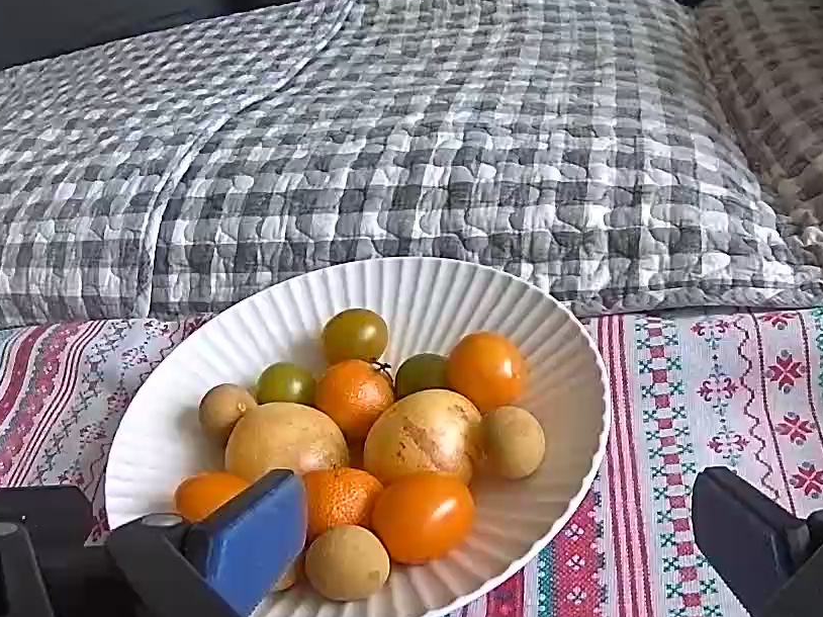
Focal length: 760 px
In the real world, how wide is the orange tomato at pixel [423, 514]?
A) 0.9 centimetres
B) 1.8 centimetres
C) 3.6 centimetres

C

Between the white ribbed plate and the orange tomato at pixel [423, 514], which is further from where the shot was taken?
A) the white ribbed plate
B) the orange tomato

A

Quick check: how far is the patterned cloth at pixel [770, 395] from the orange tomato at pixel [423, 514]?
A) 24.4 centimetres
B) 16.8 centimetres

B

